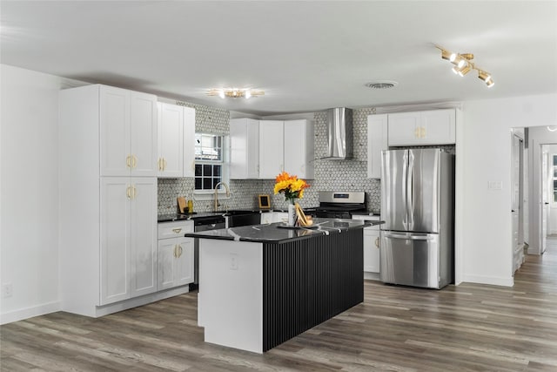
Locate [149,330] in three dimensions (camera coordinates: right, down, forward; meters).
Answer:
(-1.17, 1.31, 4.53)

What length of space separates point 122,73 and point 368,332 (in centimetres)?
348

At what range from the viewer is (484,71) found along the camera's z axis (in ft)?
15.8

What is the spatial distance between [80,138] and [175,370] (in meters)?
2.66

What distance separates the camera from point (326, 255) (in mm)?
4871

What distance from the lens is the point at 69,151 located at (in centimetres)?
513

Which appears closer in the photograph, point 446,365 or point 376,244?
point 446,365

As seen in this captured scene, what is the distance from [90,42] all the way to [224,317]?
2460 millimetres

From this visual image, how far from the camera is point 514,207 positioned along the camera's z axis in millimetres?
6934

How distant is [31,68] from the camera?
15.9 feet

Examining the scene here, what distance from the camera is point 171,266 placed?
5.80m

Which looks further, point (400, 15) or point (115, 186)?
point (115, 186)

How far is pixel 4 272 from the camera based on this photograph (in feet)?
15.4

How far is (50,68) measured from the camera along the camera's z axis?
4.86m

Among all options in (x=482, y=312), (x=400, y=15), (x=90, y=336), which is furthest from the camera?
(x=482, y=312)

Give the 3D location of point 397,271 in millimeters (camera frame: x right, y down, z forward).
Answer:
(1540, 1105, 6480)

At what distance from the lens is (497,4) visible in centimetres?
314

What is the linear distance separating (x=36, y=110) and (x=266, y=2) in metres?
3.03

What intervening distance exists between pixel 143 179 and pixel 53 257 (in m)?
1.20

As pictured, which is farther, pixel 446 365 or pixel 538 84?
pixel 538 84

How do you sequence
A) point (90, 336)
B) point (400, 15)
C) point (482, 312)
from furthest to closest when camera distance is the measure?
point (482, 312)
point (90, 336)
point (400, 15)

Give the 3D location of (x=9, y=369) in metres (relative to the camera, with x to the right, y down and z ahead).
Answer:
(-1.93, 1.32, 3.58)

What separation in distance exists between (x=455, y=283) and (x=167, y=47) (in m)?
4.72
